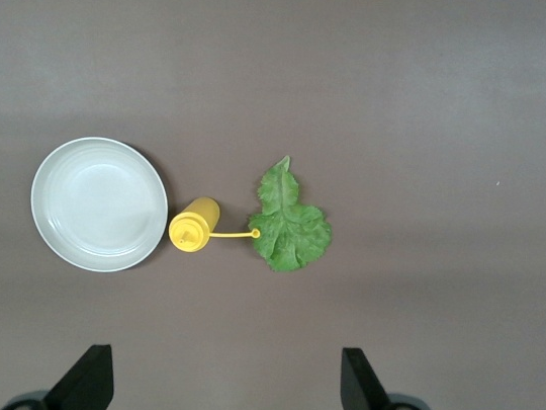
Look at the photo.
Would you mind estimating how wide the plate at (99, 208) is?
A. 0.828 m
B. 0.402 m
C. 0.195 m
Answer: C.
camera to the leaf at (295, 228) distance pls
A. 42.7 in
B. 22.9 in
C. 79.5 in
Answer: B.
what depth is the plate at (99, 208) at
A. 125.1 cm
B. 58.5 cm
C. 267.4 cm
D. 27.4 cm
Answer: B.
